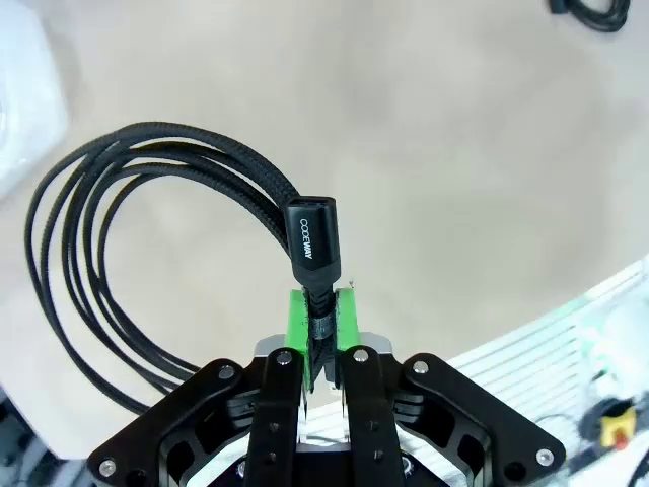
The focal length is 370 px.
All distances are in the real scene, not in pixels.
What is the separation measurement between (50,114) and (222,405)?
1.156ft

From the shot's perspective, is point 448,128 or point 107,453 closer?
point 107,453

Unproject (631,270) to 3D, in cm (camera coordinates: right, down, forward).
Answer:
(56.4, 3.8, 50.5)

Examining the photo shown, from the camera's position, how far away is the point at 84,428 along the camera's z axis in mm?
400

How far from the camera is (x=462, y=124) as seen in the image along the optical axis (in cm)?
30.5

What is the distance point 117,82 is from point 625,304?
2.649 feet

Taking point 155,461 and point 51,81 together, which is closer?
point 155,461

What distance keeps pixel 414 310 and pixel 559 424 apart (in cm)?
56.1

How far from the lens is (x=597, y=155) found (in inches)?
12.26

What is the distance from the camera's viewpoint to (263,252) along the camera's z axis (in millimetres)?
334

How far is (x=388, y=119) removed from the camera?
303mm

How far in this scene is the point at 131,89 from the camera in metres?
0.288

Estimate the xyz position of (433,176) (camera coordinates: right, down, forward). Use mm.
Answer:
(99, -66, 318)

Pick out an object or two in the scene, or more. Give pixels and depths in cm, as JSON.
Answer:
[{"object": "plug", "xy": [312, 238], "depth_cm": 13.2}]

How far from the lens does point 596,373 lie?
0.519 metres

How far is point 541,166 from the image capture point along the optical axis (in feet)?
1.034

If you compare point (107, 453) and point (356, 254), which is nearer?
point (107, 453)
